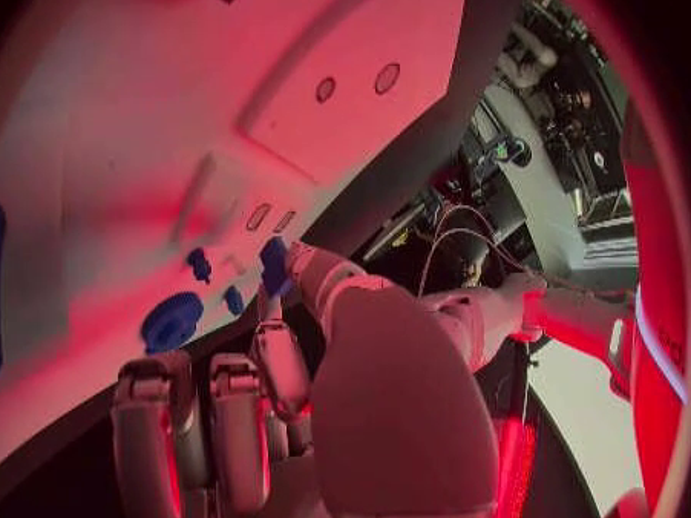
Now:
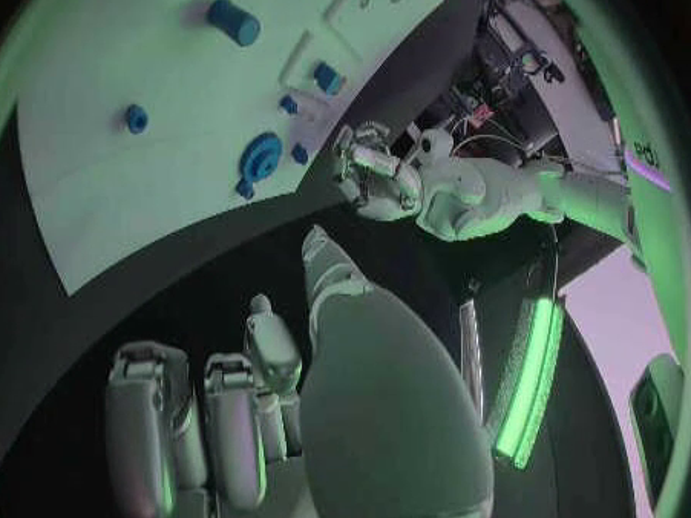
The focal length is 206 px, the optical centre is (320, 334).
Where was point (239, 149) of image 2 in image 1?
[139, 320]
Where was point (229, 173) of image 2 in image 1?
[130, 346]
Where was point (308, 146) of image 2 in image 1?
[248, 282]
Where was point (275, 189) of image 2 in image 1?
[207, 327]
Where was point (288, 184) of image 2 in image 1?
[226, 318]
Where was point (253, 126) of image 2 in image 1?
[147, 299]
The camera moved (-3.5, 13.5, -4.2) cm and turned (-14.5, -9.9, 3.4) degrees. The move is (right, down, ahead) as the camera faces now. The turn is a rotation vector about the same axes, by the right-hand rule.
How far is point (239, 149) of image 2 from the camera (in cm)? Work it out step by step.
Match in image 1: (139, 320)
Lens distortion: too large to triangulate
Depth ~ 18.8 cm
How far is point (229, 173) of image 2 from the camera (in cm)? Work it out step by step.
Match in image 1: (130, 346)
Lens distortion: too large to triangulate
Depth ~ 20.7 cm
